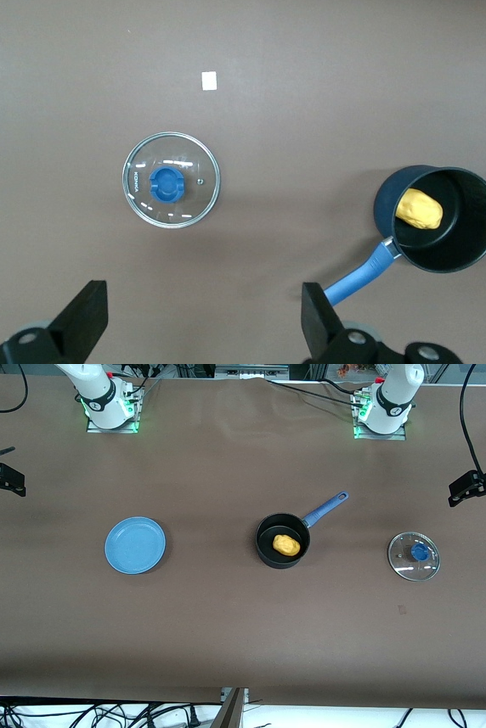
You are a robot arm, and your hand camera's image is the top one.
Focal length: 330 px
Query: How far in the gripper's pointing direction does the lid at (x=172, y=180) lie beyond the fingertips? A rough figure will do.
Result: Approximately 15 in.
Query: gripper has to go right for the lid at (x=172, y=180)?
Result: nope
